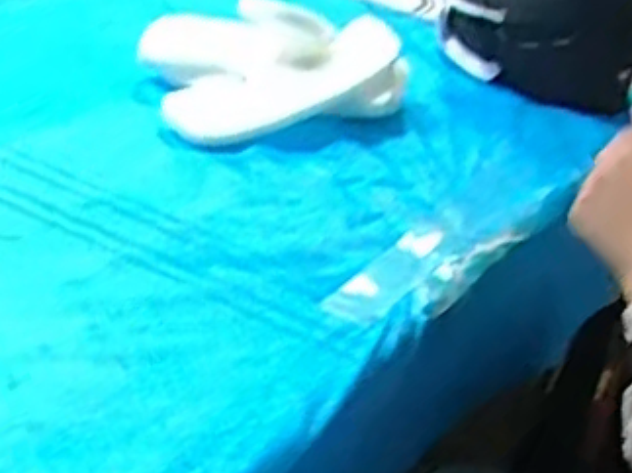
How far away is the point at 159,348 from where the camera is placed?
792mm

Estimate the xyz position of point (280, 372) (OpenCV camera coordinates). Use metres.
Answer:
(-0.023, 0.091, 0.784)

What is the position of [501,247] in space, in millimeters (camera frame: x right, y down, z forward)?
(154, 9, 962)

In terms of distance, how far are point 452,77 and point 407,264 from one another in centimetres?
39.2

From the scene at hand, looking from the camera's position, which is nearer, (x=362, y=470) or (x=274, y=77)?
(x=362, y=470)

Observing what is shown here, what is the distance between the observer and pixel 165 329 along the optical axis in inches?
31.91

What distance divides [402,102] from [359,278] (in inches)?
11.96

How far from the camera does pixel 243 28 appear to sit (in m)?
1.121

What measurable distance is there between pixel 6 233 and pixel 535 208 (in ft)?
1.448

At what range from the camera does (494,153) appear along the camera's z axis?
43.23 inches

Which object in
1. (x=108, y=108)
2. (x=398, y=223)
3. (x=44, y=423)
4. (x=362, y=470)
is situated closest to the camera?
(x=44, y=423)

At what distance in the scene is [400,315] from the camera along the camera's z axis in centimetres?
86.7

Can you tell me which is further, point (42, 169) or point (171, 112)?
point (171, 112)

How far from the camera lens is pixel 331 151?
1.077 m

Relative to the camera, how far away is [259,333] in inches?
32.50

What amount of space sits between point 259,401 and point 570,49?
0.559 meters

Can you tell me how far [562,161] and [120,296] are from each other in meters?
0.461

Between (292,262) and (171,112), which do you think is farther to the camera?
(171,112)

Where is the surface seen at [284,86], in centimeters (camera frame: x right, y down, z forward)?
(-3.0, -14.3, 111.1)

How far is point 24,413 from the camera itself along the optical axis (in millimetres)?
711

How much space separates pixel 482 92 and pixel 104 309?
0.556 m

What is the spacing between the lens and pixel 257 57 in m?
1.122

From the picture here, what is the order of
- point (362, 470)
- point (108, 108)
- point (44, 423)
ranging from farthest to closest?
1. point (108, 108)
2. point (362, 470)
3. point (44, 423)
